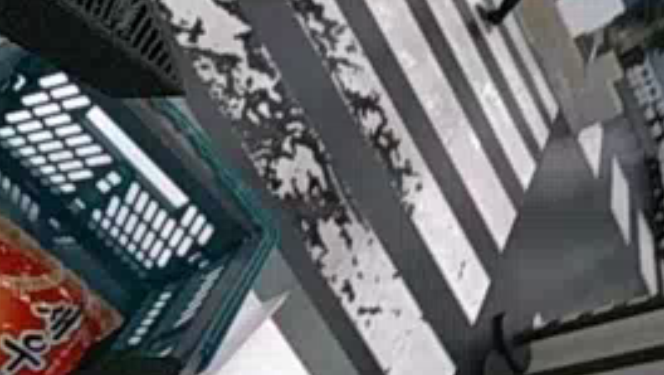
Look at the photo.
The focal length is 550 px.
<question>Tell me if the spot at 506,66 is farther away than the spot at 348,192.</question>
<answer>Yes</answer>
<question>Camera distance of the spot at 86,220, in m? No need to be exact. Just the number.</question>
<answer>0.4</answer>
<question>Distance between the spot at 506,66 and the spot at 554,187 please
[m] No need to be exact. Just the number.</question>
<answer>1.1</answer>
